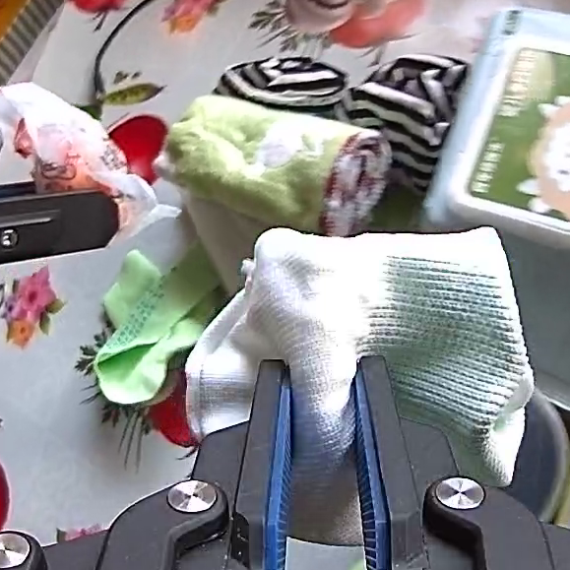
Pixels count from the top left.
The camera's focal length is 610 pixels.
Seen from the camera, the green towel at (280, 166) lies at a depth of 27.3 cm.
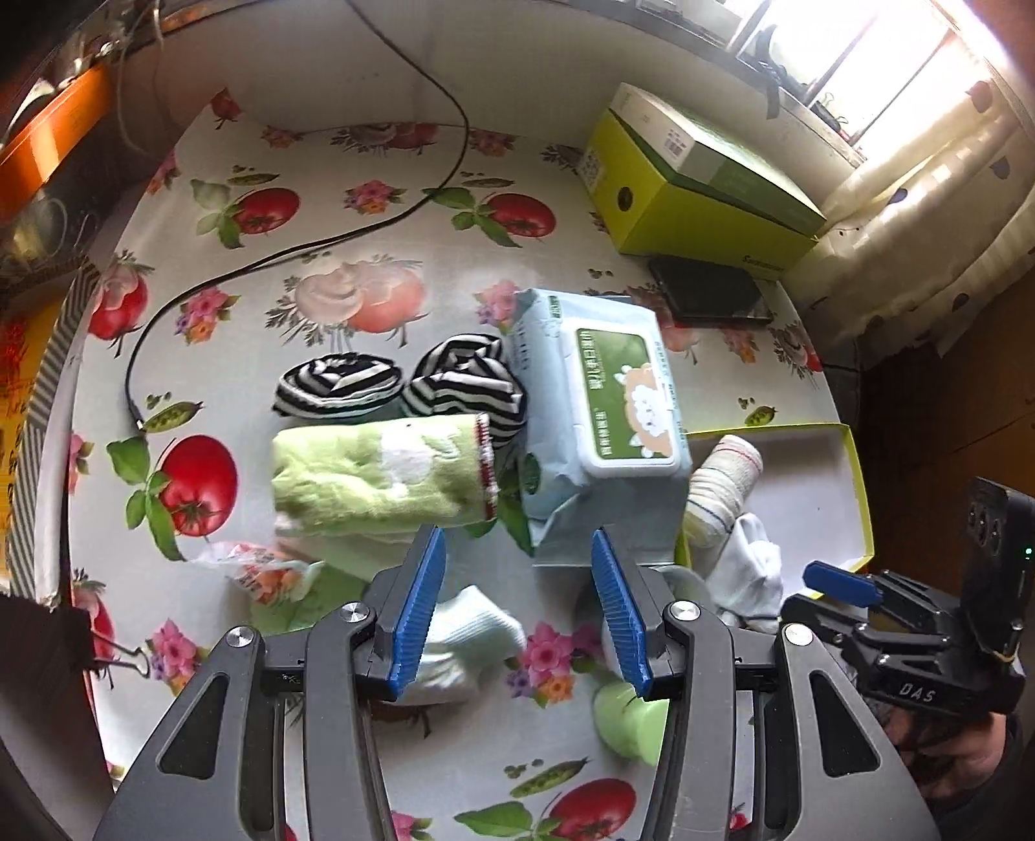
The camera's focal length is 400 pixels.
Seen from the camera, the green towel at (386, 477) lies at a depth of 17.8 cm.
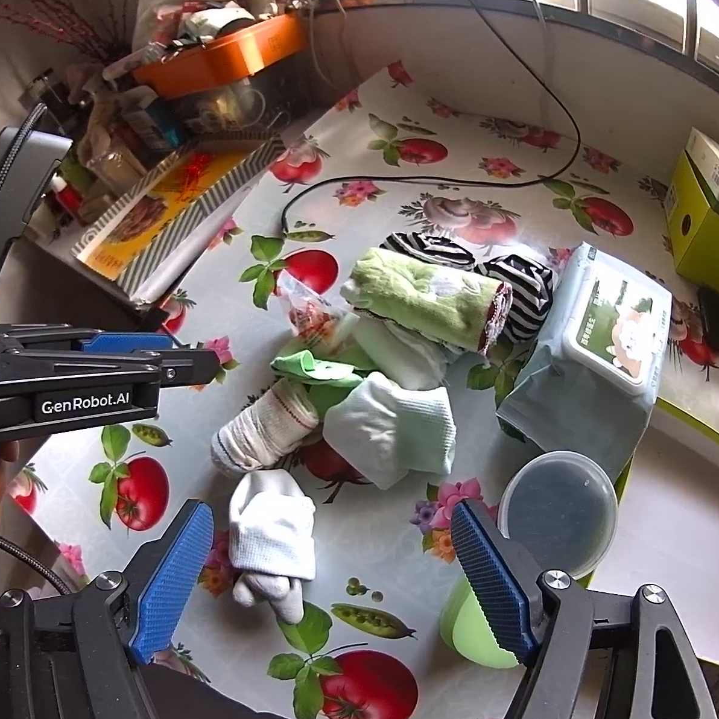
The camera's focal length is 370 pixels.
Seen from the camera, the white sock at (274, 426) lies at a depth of 24.1 cm.
